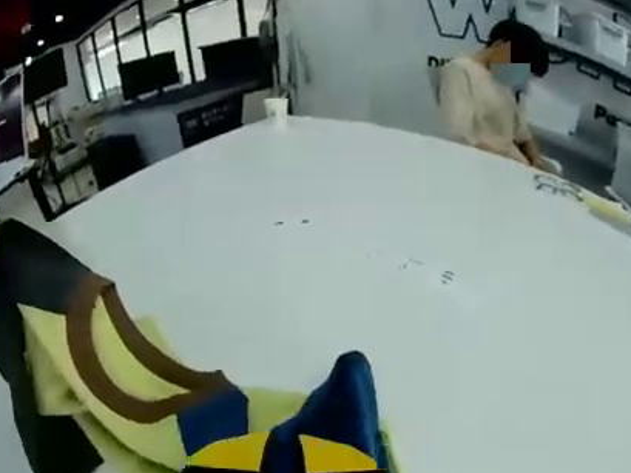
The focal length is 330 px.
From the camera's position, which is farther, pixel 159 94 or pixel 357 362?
pixel 159 94

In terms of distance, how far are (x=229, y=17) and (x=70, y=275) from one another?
4.07m

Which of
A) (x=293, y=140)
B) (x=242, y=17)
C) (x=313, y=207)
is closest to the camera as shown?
(x=313, y=207)

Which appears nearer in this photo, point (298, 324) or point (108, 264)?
point (298, 324)

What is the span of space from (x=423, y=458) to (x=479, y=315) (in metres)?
0.17

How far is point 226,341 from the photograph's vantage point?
0.922ft

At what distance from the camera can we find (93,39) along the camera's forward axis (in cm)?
412.0

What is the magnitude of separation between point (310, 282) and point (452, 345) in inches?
6.34

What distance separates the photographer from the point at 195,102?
2041 millimetres

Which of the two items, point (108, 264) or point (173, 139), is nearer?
point (108, 264)

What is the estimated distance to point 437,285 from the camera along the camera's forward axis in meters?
0.34

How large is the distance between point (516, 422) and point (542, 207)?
464 mm

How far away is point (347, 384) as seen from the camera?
20.2 centimetres

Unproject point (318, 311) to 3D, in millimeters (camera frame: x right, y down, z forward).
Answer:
(4, 73, 311)

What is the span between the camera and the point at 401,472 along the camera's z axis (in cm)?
17.8

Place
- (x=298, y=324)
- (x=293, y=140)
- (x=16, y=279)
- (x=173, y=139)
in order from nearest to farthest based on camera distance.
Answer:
(x=16, y=279)
(x=298, y=324)
(x=293, y=140)
(x=173, y=139)

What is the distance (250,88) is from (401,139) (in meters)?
1.93

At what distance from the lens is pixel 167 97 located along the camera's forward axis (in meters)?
2.27

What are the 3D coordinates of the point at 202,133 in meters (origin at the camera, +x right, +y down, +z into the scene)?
(-0.779, -0.768, 2.178)

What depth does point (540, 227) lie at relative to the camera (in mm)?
454

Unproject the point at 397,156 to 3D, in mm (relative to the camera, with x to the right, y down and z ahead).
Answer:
(180, -178, 687)

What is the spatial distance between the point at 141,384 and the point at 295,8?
275.3 cm

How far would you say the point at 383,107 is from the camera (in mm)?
2447
